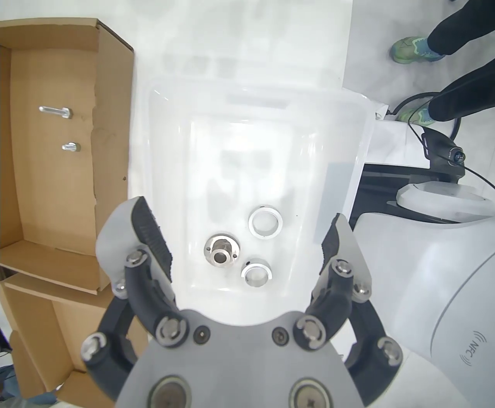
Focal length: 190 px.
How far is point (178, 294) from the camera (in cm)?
31.9
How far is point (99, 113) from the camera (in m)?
0.19
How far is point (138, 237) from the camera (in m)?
0.08
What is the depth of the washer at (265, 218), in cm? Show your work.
Physical span: about 5.0 cm
Edge pixels: (265, 205), (265, 239)
Apparent span = 239 - 205 = 34 px
Distance = focal length * physical span / apparent span = 190 * 5.0 / 34 = 27.9 cm
